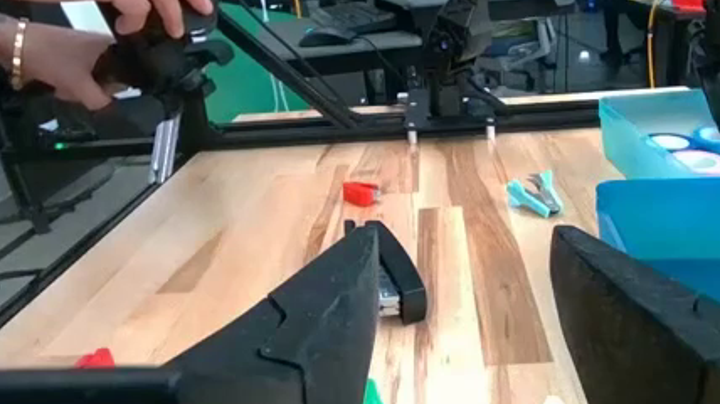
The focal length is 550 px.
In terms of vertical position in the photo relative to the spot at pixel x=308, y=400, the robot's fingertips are further up.
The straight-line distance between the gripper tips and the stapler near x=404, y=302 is 28.0 cm.
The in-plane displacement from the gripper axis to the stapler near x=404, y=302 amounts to 2.3 cm to the left and 17.1 cm down.
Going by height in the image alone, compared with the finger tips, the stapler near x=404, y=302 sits lower.
